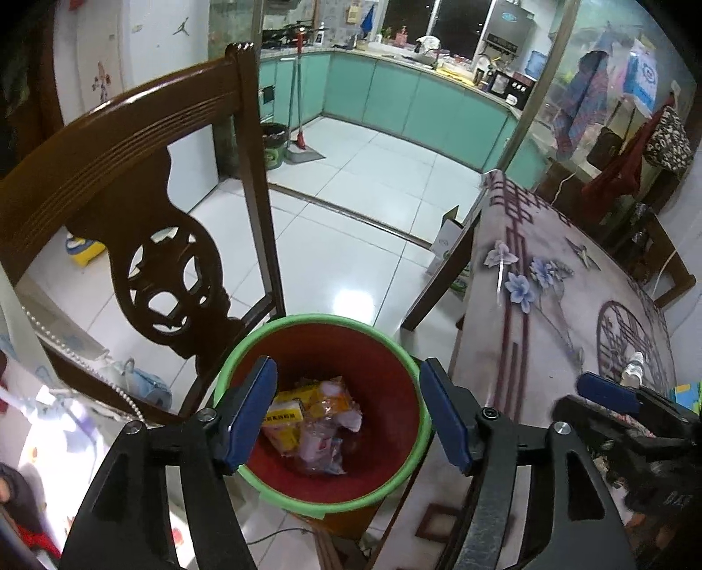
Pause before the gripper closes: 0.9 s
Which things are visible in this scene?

The scene contains chairs, a table with a floral covering, a round container holding packages, kitchen cabinets, a bin and a broom.

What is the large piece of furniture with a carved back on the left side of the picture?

A dark wooden chair

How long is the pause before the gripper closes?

The pause before the gripper closes is 0.9 s.

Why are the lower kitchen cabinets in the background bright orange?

They are not orange; they are teal green.

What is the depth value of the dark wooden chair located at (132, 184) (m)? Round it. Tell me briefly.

Somewhere near 0.2 meters.

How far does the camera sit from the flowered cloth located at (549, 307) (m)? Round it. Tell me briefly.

0.3 meters from the camera.

